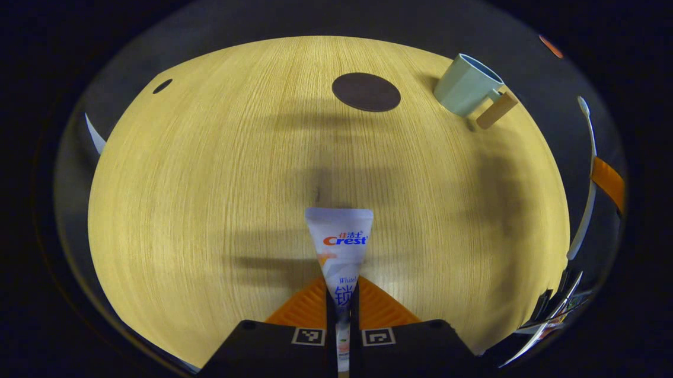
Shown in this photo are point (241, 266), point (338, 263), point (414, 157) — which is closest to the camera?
point (338, 263)

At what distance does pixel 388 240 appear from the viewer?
17.4 centimetres

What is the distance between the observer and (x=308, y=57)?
264 mm

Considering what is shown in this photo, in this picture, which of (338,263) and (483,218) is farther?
(483,218)

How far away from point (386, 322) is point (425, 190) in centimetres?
16.6

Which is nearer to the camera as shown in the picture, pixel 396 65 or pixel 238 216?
pixel 238 216

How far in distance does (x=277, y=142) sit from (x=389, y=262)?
0.186m

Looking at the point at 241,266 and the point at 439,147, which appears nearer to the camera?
the point at 241,266

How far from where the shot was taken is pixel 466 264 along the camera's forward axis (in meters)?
0.173

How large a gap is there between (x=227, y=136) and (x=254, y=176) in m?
0.078

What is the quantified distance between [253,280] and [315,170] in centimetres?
14.0

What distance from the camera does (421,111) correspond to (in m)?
0.237

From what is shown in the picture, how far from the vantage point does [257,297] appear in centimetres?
14.4

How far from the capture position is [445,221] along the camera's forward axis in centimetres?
18.6

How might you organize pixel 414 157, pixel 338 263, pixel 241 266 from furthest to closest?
pixel 414 157 > pixel 241 266 > pixel 338 263

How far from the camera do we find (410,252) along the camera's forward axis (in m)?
0.171

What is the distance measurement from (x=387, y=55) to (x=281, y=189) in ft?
1.237

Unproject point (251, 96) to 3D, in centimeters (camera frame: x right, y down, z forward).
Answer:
(-12.2, -15.0, 22.2)

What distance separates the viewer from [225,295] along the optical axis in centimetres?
14.0

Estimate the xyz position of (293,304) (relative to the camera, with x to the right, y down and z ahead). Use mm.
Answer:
(-24, 73, 86)

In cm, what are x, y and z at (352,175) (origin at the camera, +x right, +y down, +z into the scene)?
(1.6, -1.6, 19.2)

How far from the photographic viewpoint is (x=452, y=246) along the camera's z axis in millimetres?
179

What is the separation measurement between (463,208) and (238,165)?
0.272 m
